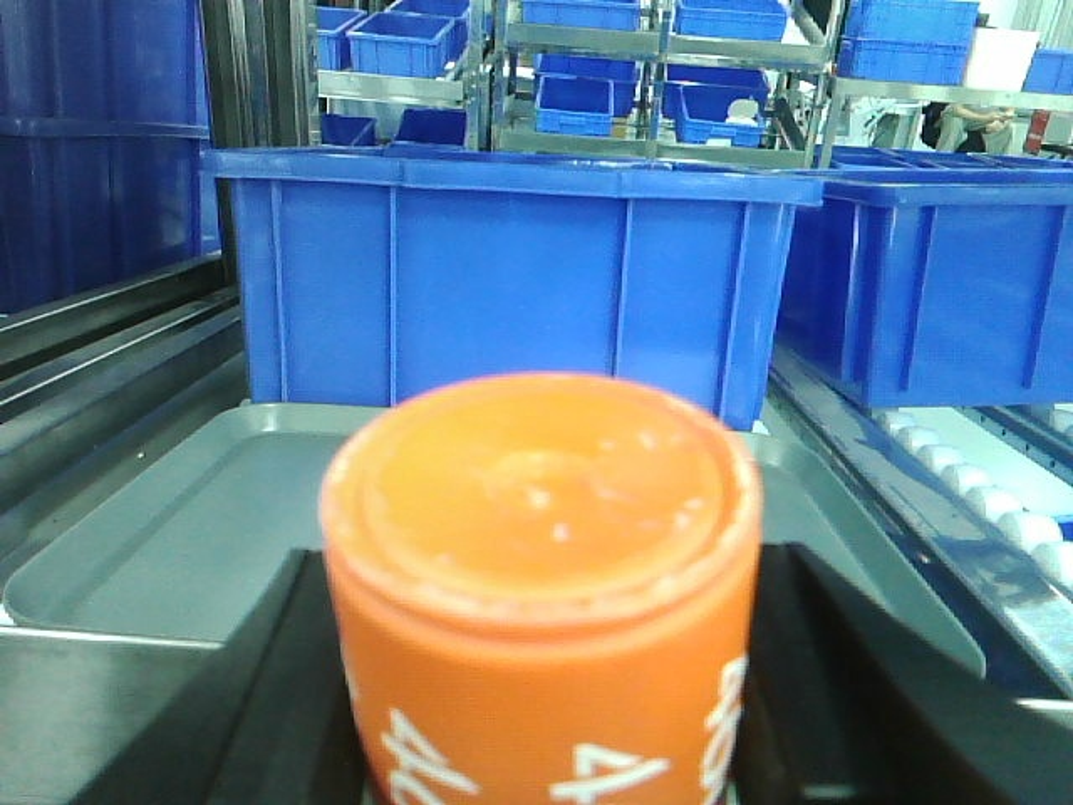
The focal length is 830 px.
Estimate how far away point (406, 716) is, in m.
0.071
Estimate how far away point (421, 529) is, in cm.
7.7
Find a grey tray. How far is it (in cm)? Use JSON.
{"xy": [151, 554], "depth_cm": 36.8}
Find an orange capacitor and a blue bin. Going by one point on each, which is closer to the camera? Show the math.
Orange capacitor: at (540, 571), depth ≈ 7.2 cm
Blue bin: at (503, 275), depth ≈ 48.9 cm
Comparison: 7.2 < 48.9
Answer: orange capacitor
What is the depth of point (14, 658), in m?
0.265
